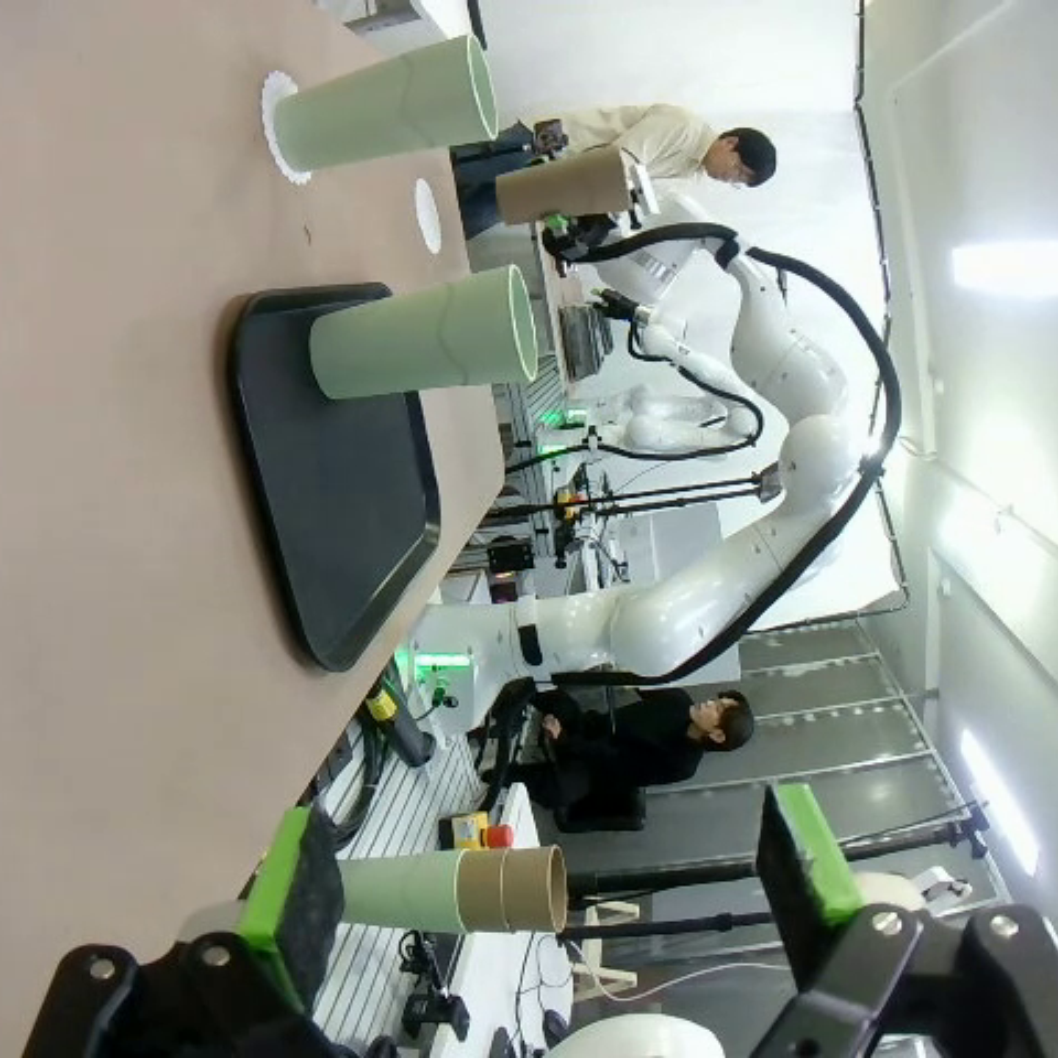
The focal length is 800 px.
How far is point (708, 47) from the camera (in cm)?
270.6
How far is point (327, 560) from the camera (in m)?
0.556
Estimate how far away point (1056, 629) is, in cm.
284.7
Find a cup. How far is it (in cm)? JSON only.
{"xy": [466, 331], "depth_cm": 53.5}
